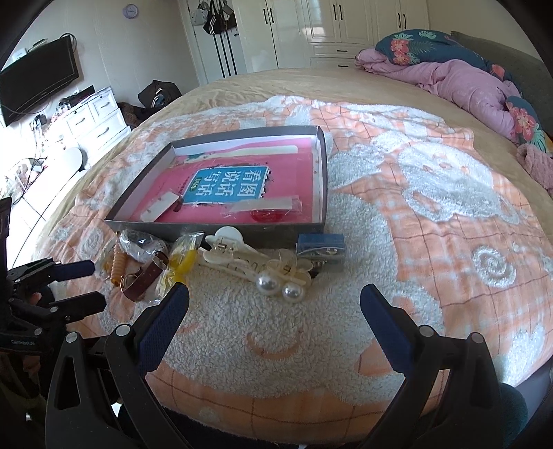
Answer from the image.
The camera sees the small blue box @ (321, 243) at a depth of 7.1 in.
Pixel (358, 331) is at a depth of 5.6 in.
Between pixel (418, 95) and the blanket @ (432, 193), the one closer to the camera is the blanket @ (432, 193).
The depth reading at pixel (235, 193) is 11.2 in.
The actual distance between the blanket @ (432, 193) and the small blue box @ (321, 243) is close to 7.8 in.
